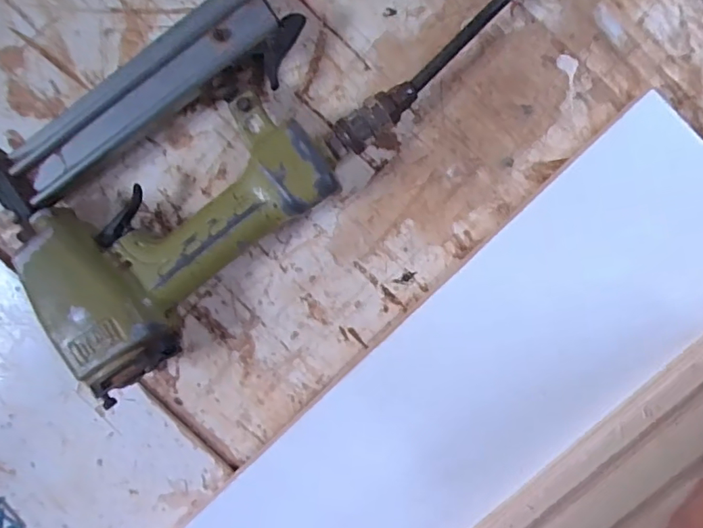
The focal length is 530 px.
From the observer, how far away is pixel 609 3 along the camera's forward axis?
31.3cm

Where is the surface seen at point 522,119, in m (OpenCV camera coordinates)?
(0.105, -0.089, 0.326)

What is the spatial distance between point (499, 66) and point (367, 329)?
185 mm

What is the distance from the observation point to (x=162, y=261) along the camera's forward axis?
12.08 inches

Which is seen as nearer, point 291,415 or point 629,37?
point 629,37

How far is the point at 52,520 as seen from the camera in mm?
393

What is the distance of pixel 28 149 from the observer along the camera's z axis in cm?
32.7

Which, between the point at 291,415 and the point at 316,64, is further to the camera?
the point at 291,415

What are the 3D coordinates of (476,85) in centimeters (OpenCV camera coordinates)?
(7.6, -10.9, 32.4)

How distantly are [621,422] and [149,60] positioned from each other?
355mm

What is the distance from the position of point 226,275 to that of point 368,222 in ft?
0.335

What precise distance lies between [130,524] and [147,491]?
1.32 inches

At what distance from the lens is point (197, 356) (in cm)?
36.4

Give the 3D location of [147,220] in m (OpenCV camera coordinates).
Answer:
(-0.137, -0.029, 0.348)

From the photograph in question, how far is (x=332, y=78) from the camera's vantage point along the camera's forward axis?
327mm

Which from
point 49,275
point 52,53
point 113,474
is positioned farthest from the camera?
point 113,474

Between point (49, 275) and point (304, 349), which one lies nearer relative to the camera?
point (49, 275)

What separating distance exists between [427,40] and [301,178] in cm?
12.1

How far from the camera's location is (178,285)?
313 millimetres

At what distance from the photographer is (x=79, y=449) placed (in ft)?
1.241

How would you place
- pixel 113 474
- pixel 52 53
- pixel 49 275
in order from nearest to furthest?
1. pixel 49 275
2. pixel 52 53
3. pixel 113 474

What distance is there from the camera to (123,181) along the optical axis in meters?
0.345

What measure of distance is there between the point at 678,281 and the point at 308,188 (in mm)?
220
